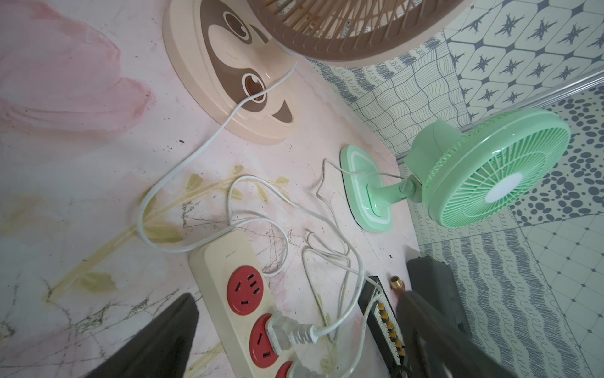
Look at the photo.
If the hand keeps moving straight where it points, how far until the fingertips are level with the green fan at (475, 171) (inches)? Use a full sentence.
The axial distance from the jaws to the green fan at (475, 171) is 8 in.
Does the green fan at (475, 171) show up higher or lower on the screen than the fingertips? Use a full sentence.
In the photo, the green fan at (475, 171) appears higher than the fingertips.
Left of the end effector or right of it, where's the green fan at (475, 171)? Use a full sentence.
Relative to my fingers, the green fan at (475, 171) is on my right.
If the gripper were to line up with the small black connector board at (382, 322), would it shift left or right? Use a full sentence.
Measured against the claw, the small black connector board at (382, 322) lies right.
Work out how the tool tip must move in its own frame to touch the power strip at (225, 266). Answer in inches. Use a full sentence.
The gripper should go 2 in left, 2 in down and 3 in forward.
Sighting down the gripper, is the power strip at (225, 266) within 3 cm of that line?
No.
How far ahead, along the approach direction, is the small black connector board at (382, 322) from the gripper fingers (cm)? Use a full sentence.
The forward offset of the small black connector board at (382, 322) from the gripper's fingertips along the gripper's pointing direction is 16 cm.
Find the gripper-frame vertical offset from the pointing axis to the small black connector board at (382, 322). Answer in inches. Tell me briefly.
Move 11 in down.
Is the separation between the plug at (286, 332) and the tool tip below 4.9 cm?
No.
